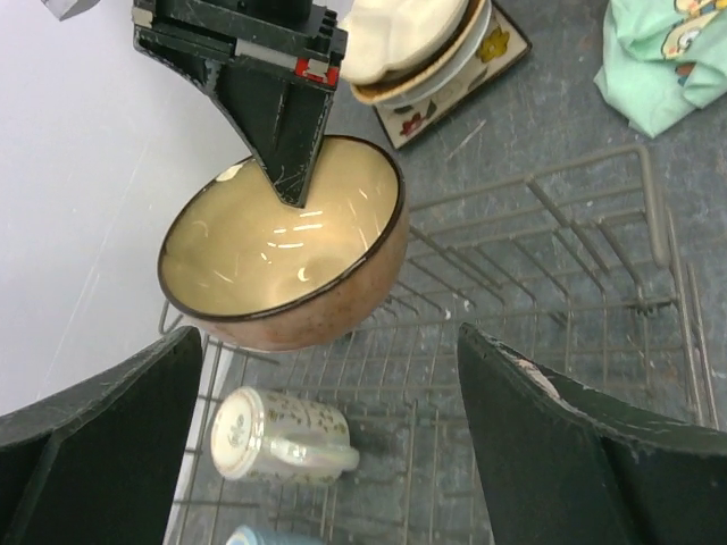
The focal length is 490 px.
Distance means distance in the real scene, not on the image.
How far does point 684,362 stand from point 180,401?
42.1cm

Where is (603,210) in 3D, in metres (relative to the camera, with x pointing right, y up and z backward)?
(0.235, 0.061, -0.496)

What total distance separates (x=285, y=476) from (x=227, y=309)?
0.272m

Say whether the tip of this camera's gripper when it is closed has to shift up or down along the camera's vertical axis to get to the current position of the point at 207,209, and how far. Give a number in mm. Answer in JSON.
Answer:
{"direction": "up", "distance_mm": 55}

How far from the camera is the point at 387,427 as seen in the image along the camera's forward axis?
1.801 feet

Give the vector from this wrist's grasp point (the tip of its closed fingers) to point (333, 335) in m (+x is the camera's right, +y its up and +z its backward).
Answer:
(-0.003, -0.010, -0.077)

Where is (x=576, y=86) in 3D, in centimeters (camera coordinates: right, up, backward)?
(23.9, 21.0, -56.6)

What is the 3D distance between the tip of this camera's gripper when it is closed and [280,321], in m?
0.060

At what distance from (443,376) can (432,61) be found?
14.82 inches

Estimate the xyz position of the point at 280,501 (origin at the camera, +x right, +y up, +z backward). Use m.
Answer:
(-0.104, -0.283, -0.599)

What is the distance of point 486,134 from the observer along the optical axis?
0.617 metres

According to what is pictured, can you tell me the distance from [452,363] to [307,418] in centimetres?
16.4

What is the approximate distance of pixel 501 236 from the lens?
0.549 m

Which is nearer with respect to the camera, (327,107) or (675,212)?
(327,107)

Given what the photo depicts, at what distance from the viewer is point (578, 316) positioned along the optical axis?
0.473 metres

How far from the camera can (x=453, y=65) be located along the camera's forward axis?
0.615 metres

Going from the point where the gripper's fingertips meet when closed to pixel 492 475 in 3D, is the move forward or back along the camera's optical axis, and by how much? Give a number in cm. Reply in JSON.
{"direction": "back", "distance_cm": 3.0}

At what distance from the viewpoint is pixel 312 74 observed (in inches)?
8.93

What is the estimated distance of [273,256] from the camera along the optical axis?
29.5 cm

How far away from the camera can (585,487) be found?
7.6 cm

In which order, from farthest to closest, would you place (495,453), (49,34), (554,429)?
(49,34), (495,453), (554,429)

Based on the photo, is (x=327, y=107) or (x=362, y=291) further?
(x=327, y=107)

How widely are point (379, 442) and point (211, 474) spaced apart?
0.294 metres

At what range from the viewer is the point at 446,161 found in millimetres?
639

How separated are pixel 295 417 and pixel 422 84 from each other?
17.08 inches

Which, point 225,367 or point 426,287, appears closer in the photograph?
point 426,287

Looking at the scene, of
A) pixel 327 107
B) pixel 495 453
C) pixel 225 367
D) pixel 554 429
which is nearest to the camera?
pixel 554 429
